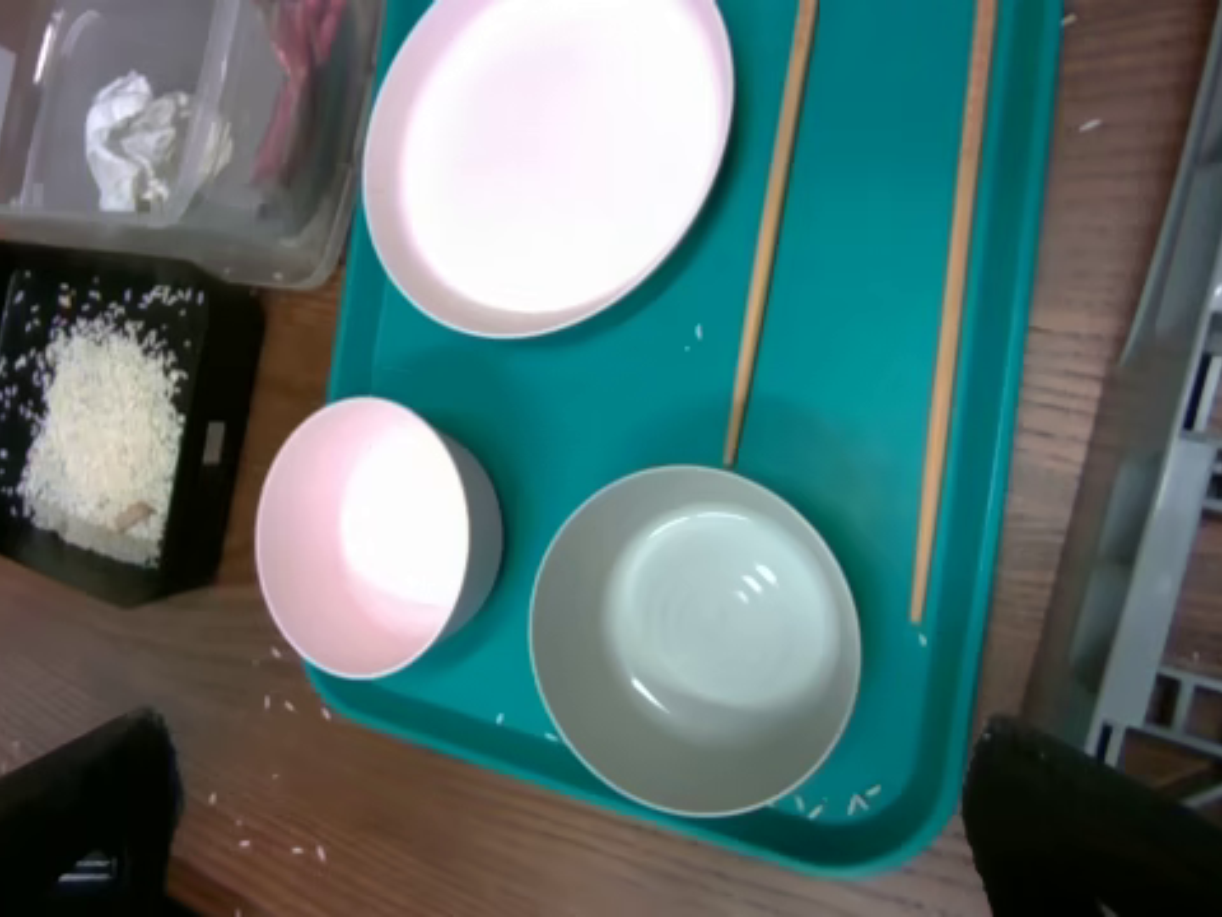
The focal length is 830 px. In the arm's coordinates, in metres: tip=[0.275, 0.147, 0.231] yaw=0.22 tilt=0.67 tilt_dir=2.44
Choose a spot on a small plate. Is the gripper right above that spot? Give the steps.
Small plate: pixel (556, 100)
Where the gripper would land: (835, 604)
Error right in the image ~ -0.120 m
Error up in the image ~ 0.221 m
Image right, in the arm's axes = (cos(yaw), sin(yaw)) = (cos(0.22), sin(0.22)) = (0.976, 0.218)
Image up, in the arm's axes = (-sin(yaw), cos(yaw)) = (-0.218, 0.976)
Move = error right * image right + error up * image up = -0.120 * (0.976, 0.218) + 0.221 * (-0.218, 0.976) = (-0.165, 0.190) m
New position = tip + move = (0.275, 0.147) + (-0.165, 0.190) = (0.110, 0.337) m
Distance to move = sqrt((-0.165)**2 + 0.190**2) = 0.252 m
Lined up (within 0.02 m)? 0.252 >= 0.02, so no
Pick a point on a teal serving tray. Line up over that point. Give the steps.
Teal serving tray: pixel (584, 406)
Where the gripper would land: (835, 604)
Error right in the image ~ -0.107 m
Error up in the image ~ 0.080 m
Image right, in the arm's axes = (cos(yaw), sin(yaw)) = (cos(0.22), sin(0.22)) = (0.976, 0.218)
Image up, in the arm's axes = (-sin(yaw), cos(yaw)) = (-0.218, 0.976)
Move = error right * image right + error up * image up = -0.107 * (0.976, 0.218) + 0.080 * (-0.218, 0.976) = (-0.122, 0.055) m
New position = tip + move = (0.275, 0.147) + (-0.122, 0.055) = (0.153, 0.202) m
Distance to move = sqrt((-0.122)**2 + 0.055**2) = 0.134 m
Lined up already (within 0.02 m)? 0.134 >= 0.02, so no
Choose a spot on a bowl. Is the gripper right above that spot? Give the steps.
Bowl: pixel (691, 602)
Where the gripper would land: (835, 604)
Error right in the image ~ -0.058 m
Error up in the image ~ -0.002 m
Image right, in the arm's axes = (cos(yaw), sin(yaw)) = (cos(0.22), sin(0.22)) = (0.976, 0.218)
Image up, in the arm's axes = (-sin(yaw), cos(yaw)) = (-0.218, 0.976)
Move = error right * image right + error up * image up = -0.058 * (0.976, 0.218) + (-0.002) * (-0.218, 0.976) = (-0.056, -0.015) m
New position = tip + move = (0.275, 0.147) + (-0.056, -0.015) = (0.219, 0.132) m
Distance to move = sqrt((-0.056)**2 + (-0.015)**2) = 0.058 m
Lined up (within 0.02 m)? 0.058 >= 0.02, so no
